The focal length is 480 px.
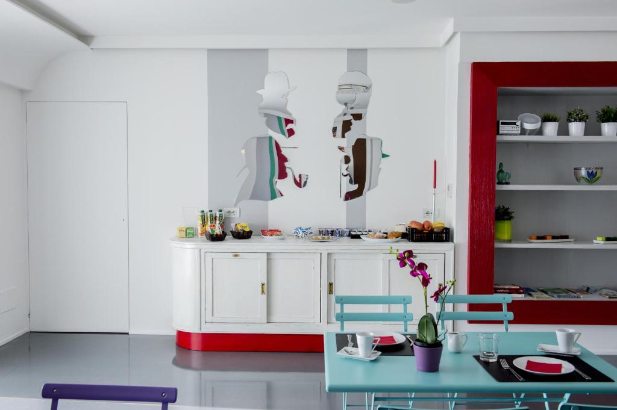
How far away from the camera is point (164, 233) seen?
4.87 meters

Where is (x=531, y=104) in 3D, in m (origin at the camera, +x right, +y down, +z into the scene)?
(2.13, -0.96, 4.61)

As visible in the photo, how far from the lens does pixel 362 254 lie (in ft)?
14.3

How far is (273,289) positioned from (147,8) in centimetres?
262

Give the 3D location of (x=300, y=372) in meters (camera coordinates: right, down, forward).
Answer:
(-0.06, 1.36, 3.94)

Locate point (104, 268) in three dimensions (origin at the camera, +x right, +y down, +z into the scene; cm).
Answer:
(-206, 65, 489)

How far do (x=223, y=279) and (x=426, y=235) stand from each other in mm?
1883

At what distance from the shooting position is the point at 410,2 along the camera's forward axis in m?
3.76

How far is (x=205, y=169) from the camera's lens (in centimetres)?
484

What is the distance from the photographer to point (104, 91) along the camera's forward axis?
4.82 m

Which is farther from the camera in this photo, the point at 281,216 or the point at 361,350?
the point at 281,216

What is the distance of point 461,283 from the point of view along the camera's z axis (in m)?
4.29

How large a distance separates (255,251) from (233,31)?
6.81ft

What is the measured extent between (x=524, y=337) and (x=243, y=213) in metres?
2.96

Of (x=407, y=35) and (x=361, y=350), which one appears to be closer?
(x=361, y=350)

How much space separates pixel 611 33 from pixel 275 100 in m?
3.04

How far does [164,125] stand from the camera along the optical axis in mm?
4836

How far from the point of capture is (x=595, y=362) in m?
2.20

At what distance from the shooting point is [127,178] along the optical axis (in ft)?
15.9

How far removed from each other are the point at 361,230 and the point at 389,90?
141cm

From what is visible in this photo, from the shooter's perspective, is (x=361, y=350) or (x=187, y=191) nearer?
(x=361, y=350)
